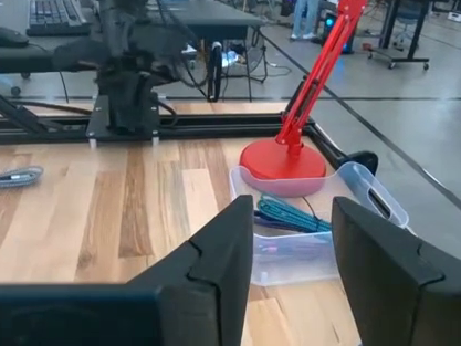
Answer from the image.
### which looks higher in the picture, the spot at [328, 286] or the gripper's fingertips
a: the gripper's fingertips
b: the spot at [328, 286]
a

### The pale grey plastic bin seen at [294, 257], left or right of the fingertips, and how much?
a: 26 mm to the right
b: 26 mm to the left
a

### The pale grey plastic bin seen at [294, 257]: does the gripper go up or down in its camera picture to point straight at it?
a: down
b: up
a

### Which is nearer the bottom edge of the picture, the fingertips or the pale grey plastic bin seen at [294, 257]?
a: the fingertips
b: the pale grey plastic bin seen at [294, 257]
b

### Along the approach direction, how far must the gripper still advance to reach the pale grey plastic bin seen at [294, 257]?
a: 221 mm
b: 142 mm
a

